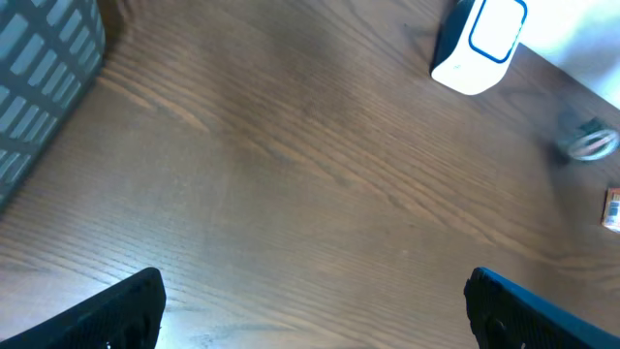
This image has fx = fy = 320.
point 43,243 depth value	29.8 centimeters
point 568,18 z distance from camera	47.6 centimeters
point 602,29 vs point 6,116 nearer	Point 6,116
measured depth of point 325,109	40.7 centimeters
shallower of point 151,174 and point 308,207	Point 151,174
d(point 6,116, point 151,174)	14.3 centimeters
